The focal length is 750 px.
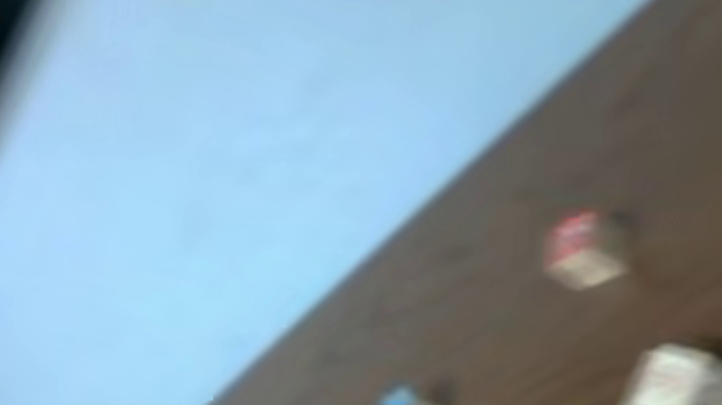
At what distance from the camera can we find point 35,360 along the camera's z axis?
3.169ft

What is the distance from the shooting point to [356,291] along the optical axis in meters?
0.729

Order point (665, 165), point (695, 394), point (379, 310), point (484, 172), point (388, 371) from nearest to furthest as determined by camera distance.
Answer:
point (695, 394) < point (665, 165) < point (388, 371) < point (484, 172) < point (379, 310)

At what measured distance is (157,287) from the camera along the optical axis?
849mm

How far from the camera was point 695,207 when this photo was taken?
365 mm

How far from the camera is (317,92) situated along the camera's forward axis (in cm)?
66.0

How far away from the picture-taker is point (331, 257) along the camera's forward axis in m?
0.775

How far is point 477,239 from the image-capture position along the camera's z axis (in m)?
0.562

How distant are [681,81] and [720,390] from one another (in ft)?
0.718

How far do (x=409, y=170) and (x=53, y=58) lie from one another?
12.47 inches

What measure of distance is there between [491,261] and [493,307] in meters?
0.046

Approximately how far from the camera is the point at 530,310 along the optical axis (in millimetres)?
450

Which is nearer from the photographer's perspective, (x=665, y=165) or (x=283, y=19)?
(x=665, y=165)

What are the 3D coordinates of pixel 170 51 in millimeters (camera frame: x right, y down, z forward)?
(-154, -126, 667)

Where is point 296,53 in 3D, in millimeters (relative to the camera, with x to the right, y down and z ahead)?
(-49, -123, 643)

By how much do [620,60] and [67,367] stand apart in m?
0.757

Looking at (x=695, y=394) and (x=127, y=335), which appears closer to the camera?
(x=695, y=394)
